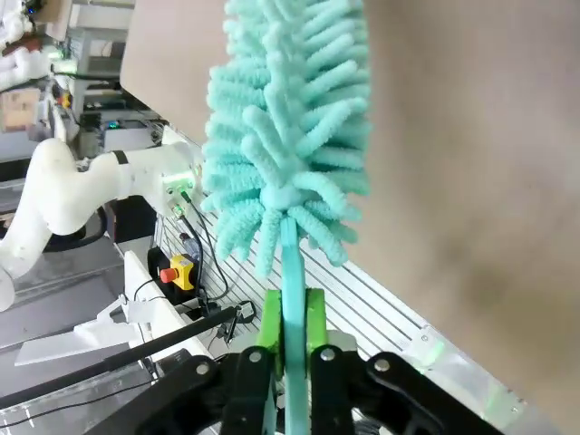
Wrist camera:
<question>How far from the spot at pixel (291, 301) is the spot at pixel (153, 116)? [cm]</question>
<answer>Roughly 247.2 cm</answer>
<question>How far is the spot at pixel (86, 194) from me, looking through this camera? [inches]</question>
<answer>Roughly 23.7 in</answer>
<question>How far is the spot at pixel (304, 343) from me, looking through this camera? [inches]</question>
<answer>Roughly 4.9 in</answer>
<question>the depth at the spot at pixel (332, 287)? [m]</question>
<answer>Roughly 0.597 m</answer>
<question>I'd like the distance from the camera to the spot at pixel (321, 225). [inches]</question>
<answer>Roughly 4.9 in</answer>
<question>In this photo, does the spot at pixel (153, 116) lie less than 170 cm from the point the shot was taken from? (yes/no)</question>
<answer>No</answer>
